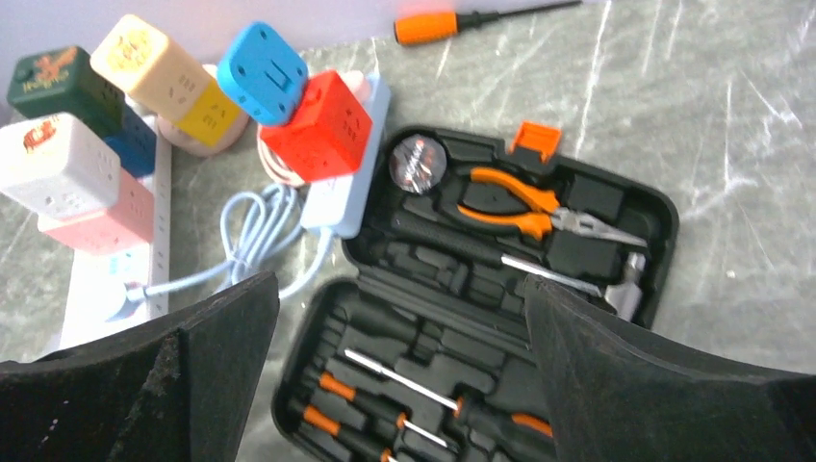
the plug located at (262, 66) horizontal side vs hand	left
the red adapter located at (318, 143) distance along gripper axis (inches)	6.7
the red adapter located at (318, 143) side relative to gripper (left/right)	left
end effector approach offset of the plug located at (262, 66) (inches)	7.5
